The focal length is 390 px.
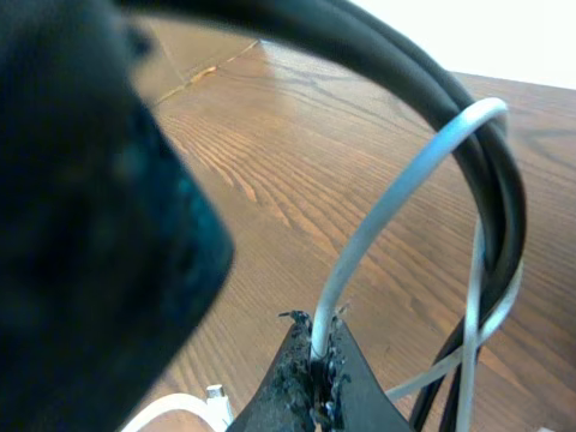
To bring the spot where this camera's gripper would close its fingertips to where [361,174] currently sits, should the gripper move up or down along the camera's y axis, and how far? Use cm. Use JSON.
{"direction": "up", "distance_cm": 8.4}

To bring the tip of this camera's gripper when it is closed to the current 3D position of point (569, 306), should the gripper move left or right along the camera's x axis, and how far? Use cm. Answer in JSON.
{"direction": "right", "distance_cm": 20.0}

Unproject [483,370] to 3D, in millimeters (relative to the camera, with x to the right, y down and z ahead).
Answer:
(136, 107, 263)

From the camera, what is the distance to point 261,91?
731mm

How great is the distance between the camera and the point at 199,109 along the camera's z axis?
0.767m

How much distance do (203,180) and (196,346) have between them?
271 millimetres

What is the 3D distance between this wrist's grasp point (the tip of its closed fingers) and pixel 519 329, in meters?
0.246

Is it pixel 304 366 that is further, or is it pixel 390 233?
pixel 390 233

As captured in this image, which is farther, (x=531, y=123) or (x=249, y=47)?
(x=249, y=47)

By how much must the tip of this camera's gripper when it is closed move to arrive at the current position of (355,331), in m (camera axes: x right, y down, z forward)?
(0.051, 0.061, 0.224)

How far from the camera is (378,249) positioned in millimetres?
370

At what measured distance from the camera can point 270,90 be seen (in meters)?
0.721

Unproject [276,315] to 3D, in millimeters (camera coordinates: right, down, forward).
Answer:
(-10, 91, 359)

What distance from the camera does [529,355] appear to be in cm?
25.9

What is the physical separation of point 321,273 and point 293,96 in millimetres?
397

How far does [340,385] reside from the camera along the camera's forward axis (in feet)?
0.213

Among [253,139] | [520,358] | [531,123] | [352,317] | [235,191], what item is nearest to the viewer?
[520,358]

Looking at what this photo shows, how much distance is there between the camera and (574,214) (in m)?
0.322

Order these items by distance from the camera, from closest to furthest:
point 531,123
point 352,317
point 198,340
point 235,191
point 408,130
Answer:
1. point 352,317
2. point 198,340
3. point 531,123
4. point 408,130
5. point 235,191

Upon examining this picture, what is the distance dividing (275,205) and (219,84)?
0.465 m

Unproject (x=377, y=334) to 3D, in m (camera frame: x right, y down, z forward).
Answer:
(0.072, 0.095, 0.311)

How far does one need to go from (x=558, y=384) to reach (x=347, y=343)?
24.3cm

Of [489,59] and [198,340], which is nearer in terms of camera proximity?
[198,340]

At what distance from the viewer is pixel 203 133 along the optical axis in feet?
2.253

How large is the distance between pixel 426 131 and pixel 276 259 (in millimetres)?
247

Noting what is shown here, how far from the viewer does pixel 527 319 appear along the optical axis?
0.904 feet

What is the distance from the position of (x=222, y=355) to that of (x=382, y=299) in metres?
0.149
